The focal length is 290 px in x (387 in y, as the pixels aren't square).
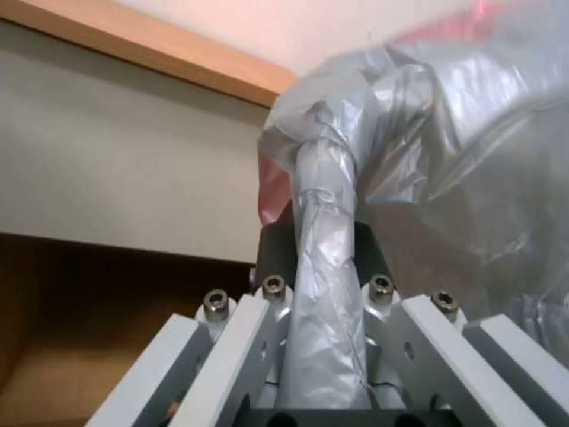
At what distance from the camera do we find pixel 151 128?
260mm

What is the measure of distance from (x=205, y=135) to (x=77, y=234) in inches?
5.64

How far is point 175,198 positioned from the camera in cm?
28.9

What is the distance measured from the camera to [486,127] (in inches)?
5.08

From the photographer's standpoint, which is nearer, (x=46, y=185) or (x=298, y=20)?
(x=46, y=185)

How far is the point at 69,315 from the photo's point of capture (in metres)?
0.47

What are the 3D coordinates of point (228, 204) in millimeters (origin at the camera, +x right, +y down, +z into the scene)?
(-61, -6, 309)

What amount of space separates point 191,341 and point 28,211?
10.66 inches

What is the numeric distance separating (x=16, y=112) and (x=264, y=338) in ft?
0.88

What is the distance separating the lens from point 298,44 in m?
0.60

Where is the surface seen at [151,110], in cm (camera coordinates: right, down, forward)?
(-11.9, -6.8, 25.5)

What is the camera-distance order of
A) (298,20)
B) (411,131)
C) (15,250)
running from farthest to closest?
(298,20), (15,250), (411,131)

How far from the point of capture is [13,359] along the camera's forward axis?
390 mm

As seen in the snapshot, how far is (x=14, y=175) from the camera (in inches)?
9.55

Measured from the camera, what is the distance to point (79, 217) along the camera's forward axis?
269mm

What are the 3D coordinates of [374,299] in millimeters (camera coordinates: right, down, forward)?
(29, 21, 93)

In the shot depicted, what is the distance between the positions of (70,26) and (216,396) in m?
0.24

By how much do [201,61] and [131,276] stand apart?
17.75 inches

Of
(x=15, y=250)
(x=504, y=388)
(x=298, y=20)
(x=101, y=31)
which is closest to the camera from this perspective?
(x=504, y=388)

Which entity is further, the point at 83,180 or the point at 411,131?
the point at 83,180

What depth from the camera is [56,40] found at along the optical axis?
0.711ft

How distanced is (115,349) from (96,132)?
12.71 inches
